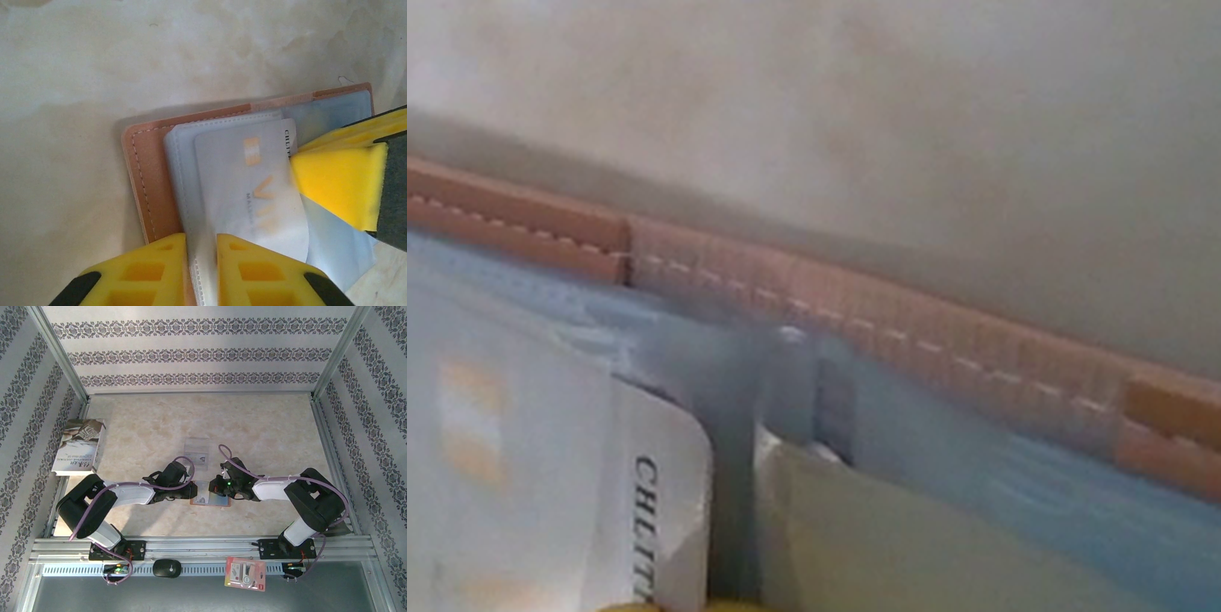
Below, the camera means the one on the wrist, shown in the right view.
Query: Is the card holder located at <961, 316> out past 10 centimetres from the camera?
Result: no
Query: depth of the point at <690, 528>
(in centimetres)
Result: 9.3 centimetres
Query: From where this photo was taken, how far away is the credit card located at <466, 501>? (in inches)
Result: 4.5 inches
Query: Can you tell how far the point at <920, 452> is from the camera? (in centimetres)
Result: 8.3 centimetres
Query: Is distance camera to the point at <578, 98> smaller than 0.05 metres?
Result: no
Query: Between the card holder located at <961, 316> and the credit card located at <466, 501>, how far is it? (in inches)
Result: 2.4 inches
